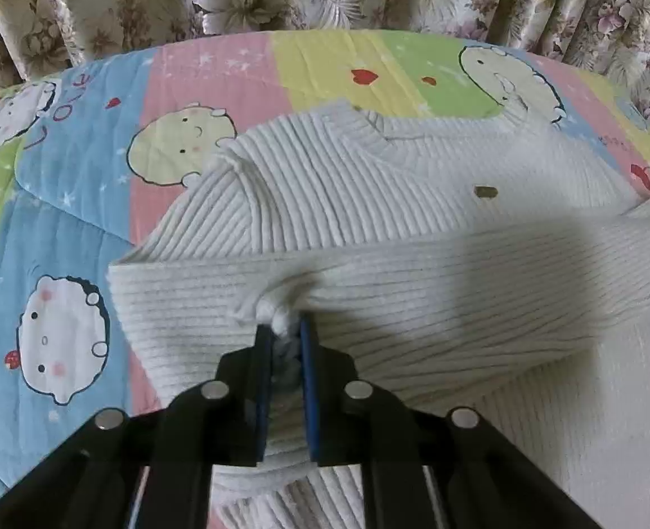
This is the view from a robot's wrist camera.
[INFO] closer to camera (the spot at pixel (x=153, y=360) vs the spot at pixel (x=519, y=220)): spot at pixel (x=153, y=360)
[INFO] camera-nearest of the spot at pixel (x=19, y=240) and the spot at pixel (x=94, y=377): spot at pixel (x=94, y=377)
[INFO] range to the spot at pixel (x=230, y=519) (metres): 0.11
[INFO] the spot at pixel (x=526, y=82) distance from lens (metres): 0.31
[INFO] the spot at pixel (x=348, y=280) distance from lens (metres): 0.14
